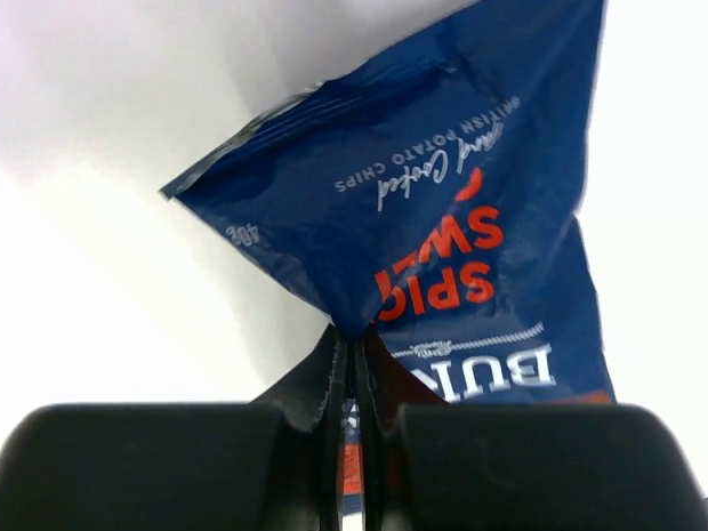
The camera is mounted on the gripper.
**Question:** Kindly provide the distance between point [619, 54] and point [475, 426]. In centimetres, please.
**Answer:** ~18 cm

**Question:** Which object has the greater depth, point [656, 338] or point [475, 426]?
**Answer:** point [656, 338]

**Question:** the depth at point [619, 54] in centimetres?
**Answer:** ~16 cm

**Question:** Camera-to-point [194, 179] range in centimetres?
**Answer:** ~11 cm

**Question:** What's the range from the camera to point [280, 74] in centimetres?
**Answer:** ~14 cm

